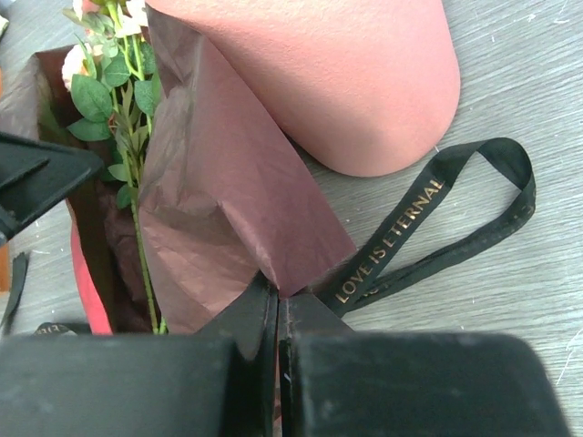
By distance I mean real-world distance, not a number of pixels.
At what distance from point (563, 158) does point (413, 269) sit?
11.8 cm

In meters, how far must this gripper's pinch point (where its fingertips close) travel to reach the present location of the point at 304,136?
0.107

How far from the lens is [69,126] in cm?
31.4

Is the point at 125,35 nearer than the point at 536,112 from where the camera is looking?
No

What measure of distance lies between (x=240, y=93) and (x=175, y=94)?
4.0 cm

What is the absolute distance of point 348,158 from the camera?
257 millimetres

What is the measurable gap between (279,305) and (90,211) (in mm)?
253

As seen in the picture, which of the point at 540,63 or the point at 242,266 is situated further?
the point at 540,63

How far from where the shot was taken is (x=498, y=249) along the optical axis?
0.856 ft

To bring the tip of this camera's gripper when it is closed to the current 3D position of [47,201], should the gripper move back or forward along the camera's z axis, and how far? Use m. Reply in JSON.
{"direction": "forward", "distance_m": 0.080}

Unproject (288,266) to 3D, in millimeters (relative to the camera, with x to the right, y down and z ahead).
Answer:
(-1, 14, 116)

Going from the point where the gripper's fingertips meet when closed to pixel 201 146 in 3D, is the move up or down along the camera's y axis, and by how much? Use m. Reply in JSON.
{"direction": "up", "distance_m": 0.043}

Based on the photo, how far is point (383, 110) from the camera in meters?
0.204

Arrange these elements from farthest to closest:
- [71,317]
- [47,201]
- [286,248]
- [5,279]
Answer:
1. [5,279]
2. [71,317]
3. [47,201]
4. [286,248]

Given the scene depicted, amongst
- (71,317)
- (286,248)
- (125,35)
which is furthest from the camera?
(71,317)

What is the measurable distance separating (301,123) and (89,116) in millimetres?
193

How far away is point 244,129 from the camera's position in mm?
132

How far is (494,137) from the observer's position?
0.891 ft

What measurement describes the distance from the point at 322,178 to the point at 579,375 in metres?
0.213

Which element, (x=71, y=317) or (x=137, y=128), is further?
(x=71, y=317)

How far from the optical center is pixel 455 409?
1.18 inches

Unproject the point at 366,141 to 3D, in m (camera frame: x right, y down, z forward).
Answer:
(0.044, -0.045, 0.231)

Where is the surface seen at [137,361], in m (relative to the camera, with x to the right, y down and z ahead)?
(-0.013, 0.012, 0.032)

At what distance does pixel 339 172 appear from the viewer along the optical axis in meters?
0.306

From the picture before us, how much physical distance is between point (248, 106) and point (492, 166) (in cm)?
20.1

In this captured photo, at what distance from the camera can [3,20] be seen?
584 millimetres

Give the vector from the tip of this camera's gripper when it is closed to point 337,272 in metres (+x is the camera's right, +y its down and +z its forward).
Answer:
(0.041, 0.022, 0.159)
